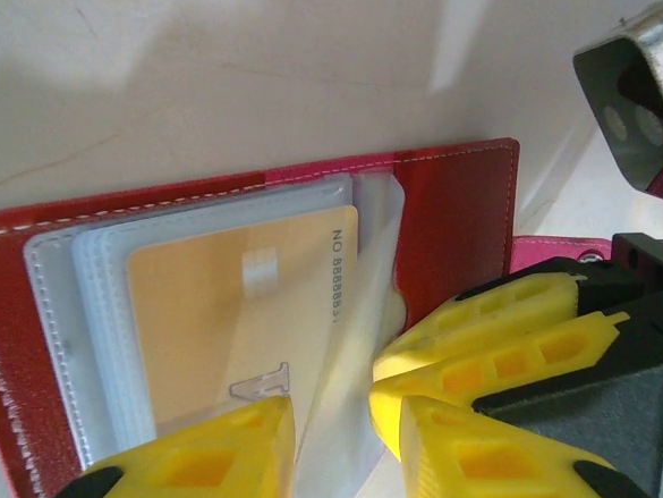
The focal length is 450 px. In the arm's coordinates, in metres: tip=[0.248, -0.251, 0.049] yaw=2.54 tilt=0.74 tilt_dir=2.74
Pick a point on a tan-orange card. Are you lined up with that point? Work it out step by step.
Tan-orange card: at (213, 310)
Going straight down, the gripper lands at: (287, 374)
Error right in the image ≈ -0.017 m
Error up in the image ≈ 0.023 m
Image right, in the arm's axes = (cos(yaw), sin(yaw)) = (cos(2.54), sin(2.54)) = (-0.824, 0.566)
Image up, in the arm's axes = (-sin(yaw), cos(yaw)) = (-0.566, -0.824)
Move = error right × image right + error up × image up = -0.017 × (-0.824, 0.566) + 0.023 × (-0.566, -0.824) = (0.001, -0.029) m
Target = tip + move = (0.248, -0.251) + (0.001, -0.029) = (0.249, -0.280) m
Distance to move = √(0.001² + (-0.029)²) = 0.029 m
Lined up (within 0.02 m)? 0.029 ≥ 0.02, so no
